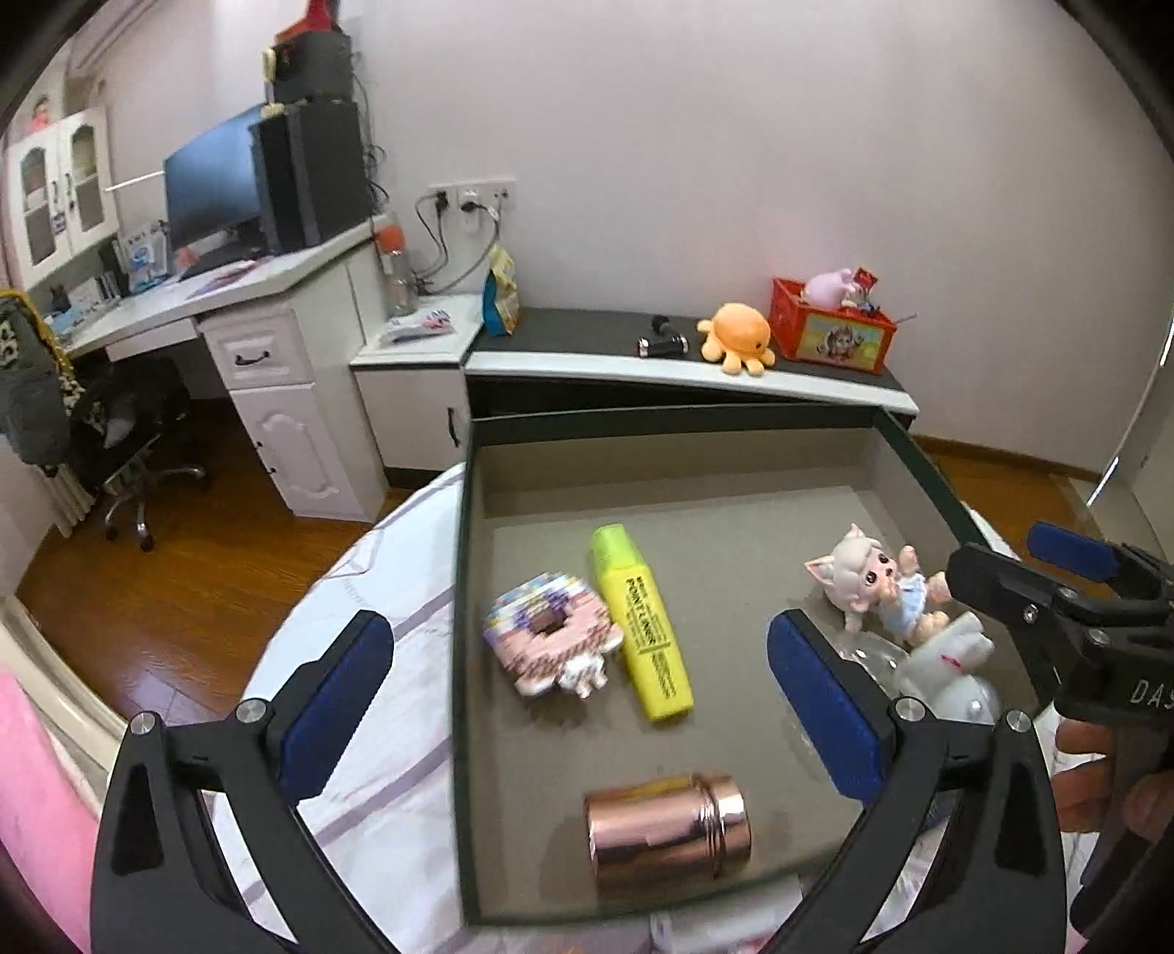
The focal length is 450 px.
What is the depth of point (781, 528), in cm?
25.7
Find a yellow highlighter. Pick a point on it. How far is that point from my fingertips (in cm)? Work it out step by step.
Where the fingertips would meet: pixel (575, 600), depth ≈ 13.1 cm
Yellow highlighter: pixel (625, 581), depth ≈ 21.2 cm
Ahead = object depth − fingertip depth = 21.2 − 13.1 = 8.1 cm
Right of the fingertips ≈ 2.4 cm
Down from the fingertips ≈ 1.2 cm
Total distance = √(ahead² + right² + down²) = √(8.1² + 2.4² + 1.2²) = 8.5 cm
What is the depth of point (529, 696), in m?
0.18
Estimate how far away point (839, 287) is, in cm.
95.4
